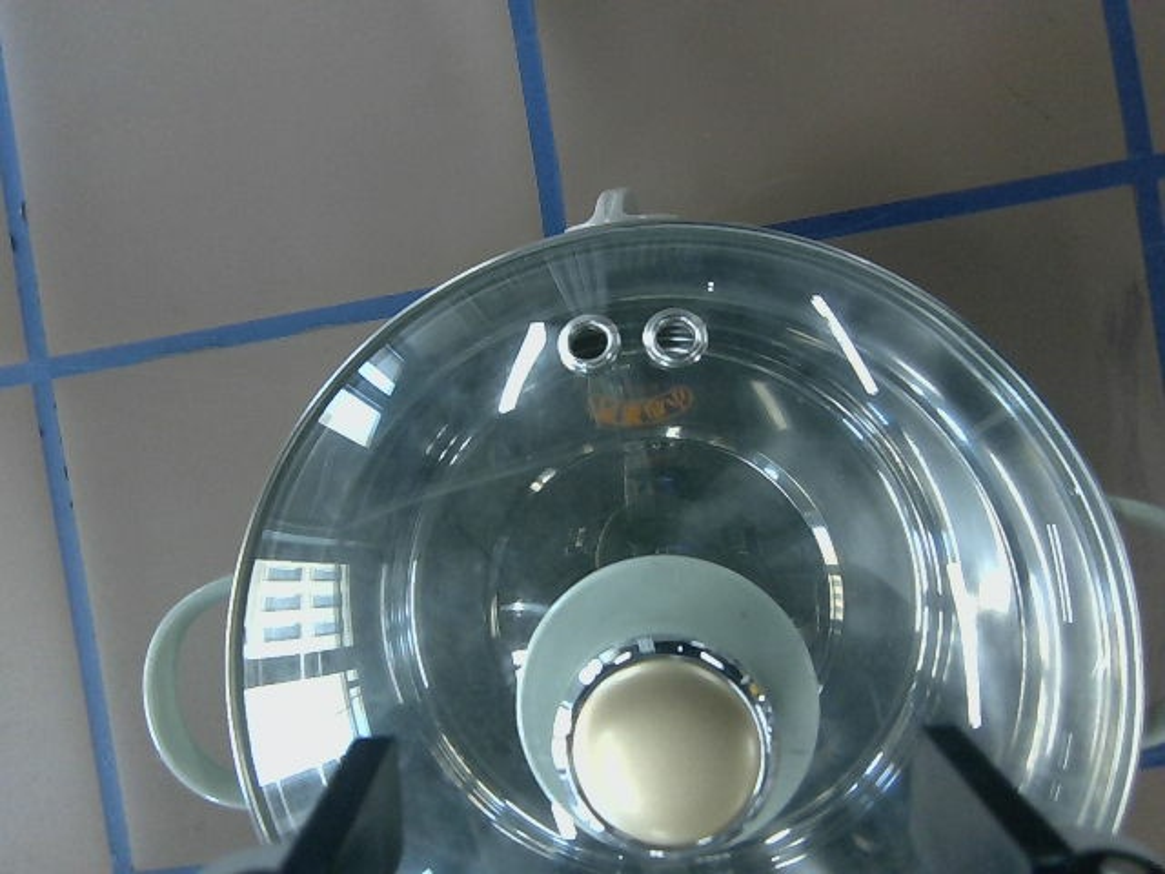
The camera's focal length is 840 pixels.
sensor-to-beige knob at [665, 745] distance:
0.165 m
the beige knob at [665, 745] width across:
0.038 m
